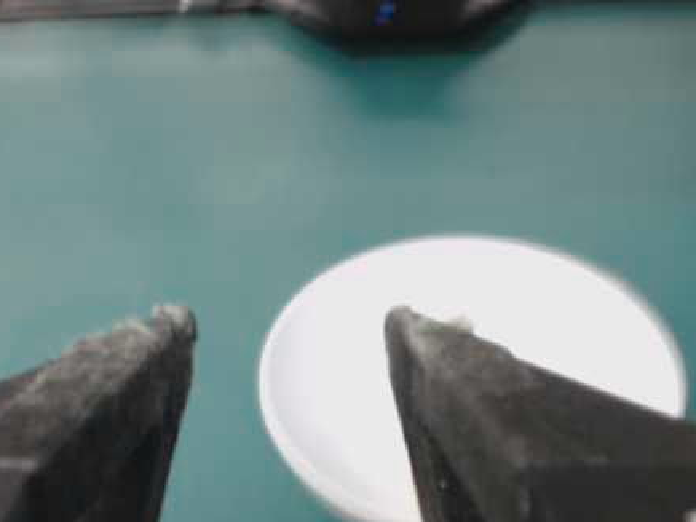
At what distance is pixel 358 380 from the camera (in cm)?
43.4

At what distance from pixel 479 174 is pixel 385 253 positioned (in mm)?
163

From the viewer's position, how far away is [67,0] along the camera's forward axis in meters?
0.825

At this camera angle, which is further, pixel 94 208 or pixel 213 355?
pixel 94 208

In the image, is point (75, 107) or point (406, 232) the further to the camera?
point (75, 107)

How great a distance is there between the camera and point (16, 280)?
0.551 meters

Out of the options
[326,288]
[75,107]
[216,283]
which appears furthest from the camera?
[75,107]

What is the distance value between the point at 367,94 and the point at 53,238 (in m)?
0.229

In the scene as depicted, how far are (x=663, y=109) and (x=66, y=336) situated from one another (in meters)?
0.388

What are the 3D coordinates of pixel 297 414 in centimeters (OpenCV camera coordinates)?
(-1.9, 5.7, 38.6)

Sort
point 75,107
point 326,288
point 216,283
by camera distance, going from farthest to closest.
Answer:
point 75,107, point 216,283, point 326,288

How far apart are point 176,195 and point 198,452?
20.6 cm

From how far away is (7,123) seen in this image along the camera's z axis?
68.5 cm

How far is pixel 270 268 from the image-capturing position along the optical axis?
546 millimetres

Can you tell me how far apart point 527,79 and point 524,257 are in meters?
0.267

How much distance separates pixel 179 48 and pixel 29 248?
237mm

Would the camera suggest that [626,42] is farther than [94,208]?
Yes

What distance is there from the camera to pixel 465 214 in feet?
1.888

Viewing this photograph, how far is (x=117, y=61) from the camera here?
2.435 feet

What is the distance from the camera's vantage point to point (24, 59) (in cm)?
75.3

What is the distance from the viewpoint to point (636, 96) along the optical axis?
0.666 m

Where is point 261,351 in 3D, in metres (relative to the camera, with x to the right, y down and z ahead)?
(-0.041, 0.043, 0.492)

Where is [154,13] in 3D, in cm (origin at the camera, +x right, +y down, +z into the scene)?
(-14.9, -19.0, 79.8)
